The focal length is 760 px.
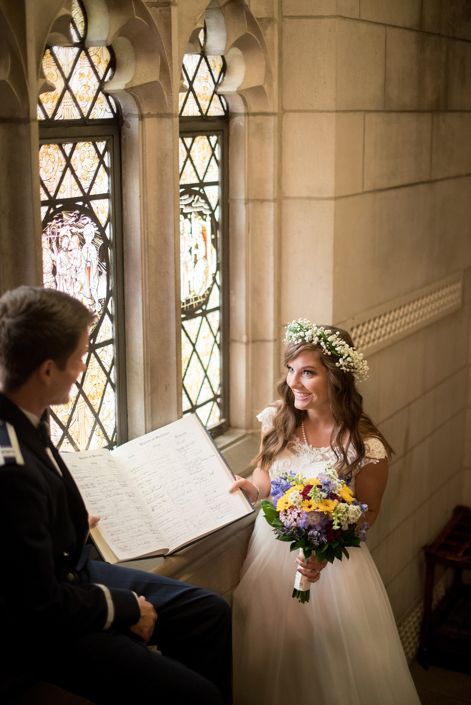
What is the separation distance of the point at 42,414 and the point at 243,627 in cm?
149

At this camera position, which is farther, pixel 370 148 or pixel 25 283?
pixel 370 148

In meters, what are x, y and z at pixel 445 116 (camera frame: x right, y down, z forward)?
(1.22, -1.38, 4.40)

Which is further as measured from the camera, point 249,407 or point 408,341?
point 408,341

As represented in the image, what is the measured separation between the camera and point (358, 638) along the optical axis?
277cm

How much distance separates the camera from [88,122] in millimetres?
2609

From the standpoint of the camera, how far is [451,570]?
536 centimetres

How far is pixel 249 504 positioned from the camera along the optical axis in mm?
2649

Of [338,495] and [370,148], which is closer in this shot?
[338,495]

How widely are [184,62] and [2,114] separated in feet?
3.56

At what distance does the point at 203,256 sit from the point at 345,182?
73 cm

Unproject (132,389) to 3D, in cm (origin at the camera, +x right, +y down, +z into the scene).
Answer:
(-40, 14, 292)

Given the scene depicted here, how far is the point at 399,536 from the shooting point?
447 centimetres

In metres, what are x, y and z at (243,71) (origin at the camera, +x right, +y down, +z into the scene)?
(0.03, -1.18, 3.16)

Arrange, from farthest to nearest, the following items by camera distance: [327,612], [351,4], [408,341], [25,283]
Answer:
[408,341], [351,4], [327,612], [25,283]

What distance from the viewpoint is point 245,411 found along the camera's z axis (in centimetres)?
355

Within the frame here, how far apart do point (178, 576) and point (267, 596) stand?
46cm

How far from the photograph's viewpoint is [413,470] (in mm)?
4535

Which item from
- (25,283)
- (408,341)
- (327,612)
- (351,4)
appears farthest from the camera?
(408,341)

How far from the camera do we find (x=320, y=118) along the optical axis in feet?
10.8

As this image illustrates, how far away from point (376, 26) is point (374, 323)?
141 centimetres

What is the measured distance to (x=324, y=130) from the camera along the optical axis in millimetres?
3280

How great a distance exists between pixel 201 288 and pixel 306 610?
4.63 feet
